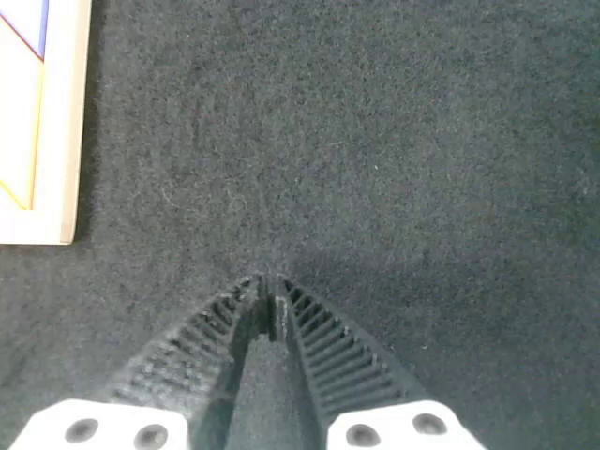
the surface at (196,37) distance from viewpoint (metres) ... 0.145
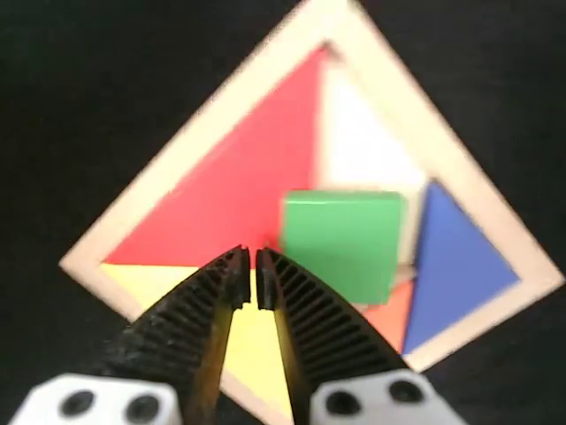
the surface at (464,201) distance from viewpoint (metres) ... 0.127
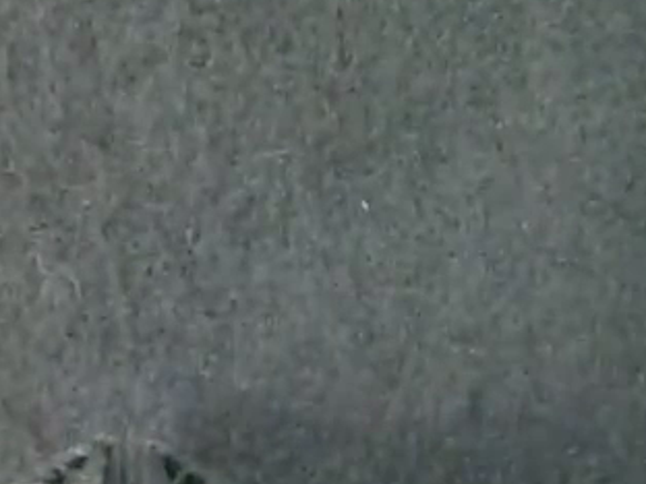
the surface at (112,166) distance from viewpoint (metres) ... 0.139
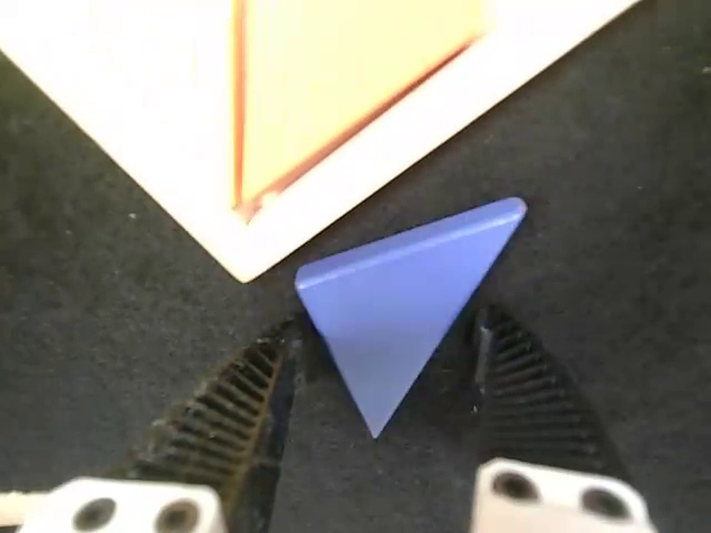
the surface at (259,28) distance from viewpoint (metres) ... 0.083
